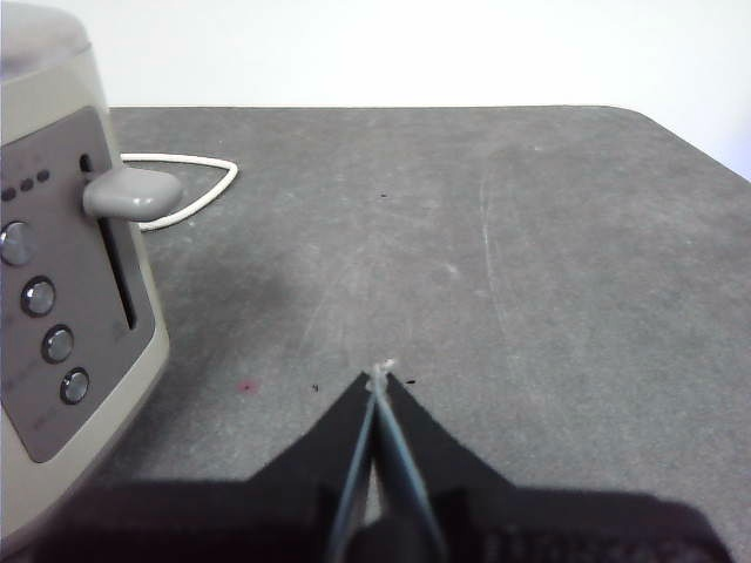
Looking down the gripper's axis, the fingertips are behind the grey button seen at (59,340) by 5 cm.
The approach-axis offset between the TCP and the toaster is 7 cm.
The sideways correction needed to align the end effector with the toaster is 11 cm left.
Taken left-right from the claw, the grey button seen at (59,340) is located 12 cm left.
